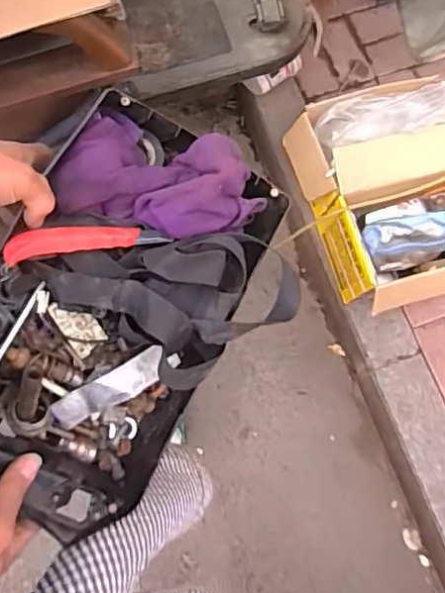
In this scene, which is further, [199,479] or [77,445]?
[199,479]

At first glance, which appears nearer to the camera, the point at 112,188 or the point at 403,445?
the point at 112,188

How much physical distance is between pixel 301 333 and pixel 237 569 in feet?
1.646

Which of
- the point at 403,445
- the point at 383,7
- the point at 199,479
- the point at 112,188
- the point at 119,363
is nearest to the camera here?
the point at 112,188

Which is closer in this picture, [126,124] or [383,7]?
[126,124]

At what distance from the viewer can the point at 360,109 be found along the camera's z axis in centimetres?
117.0

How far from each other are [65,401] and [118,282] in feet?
0.442

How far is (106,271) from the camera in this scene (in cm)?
47.5

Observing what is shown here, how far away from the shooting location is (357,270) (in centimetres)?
113.8

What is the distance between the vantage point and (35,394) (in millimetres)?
506

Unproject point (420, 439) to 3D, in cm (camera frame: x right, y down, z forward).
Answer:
(39.2, 26.9, 124.8)

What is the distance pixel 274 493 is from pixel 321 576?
17.7 cm

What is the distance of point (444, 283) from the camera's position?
1.144 m

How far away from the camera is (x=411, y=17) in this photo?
3.671 ft

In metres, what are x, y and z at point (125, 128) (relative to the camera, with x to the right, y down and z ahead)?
(-0.092, -0.160, 0.513)

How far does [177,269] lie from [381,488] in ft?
3.551

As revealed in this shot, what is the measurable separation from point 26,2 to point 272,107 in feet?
2.835

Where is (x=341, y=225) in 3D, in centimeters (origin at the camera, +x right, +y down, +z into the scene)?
(23.3, -15.1, 114.5)

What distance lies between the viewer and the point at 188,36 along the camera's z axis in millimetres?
1090

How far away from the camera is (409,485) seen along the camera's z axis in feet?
4.082

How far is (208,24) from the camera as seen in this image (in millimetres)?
1099

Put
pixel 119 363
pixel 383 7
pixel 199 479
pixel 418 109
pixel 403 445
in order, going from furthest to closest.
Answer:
pixel 383 7, pixel 403 445, pixel 418 109, pixel 199 479, pixel 119 363

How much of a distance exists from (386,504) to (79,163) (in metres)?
1.149
